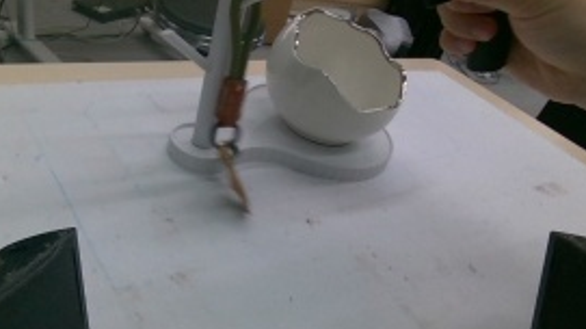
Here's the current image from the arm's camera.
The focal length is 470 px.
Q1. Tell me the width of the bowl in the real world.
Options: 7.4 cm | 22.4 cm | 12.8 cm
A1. 12.8 cm

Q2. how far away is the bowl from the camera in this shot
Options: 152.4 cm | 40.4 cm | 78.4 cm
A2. 40.4 cm

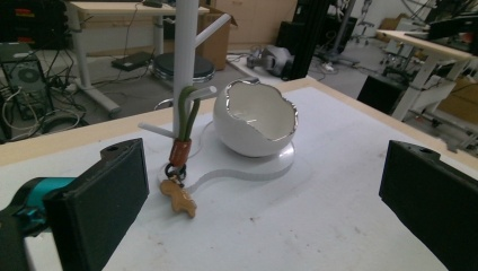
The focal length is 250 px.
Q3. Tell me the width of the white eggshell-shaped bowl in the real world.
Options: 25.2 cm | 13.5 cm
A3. 13.5 cm

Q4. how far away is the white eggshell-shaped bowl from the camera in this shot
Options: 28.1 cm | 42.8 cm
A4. 42.8 cm

